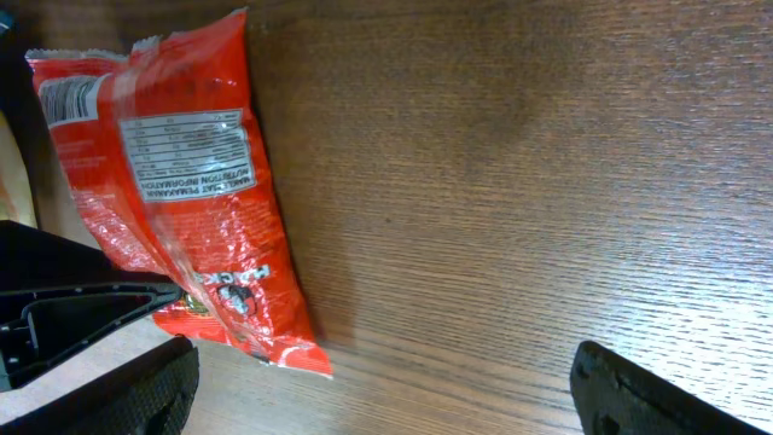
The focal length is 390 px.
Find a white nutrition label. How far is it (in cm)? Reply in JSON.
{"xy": [186, 149], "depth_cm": 15.0}
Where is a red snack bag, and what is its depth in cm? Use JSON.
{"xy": [151, 121], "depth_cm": 14.7}
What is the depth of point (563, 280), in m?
0.145
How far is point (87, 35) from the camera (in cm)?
18.5
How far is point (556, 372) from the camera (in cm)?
16.1
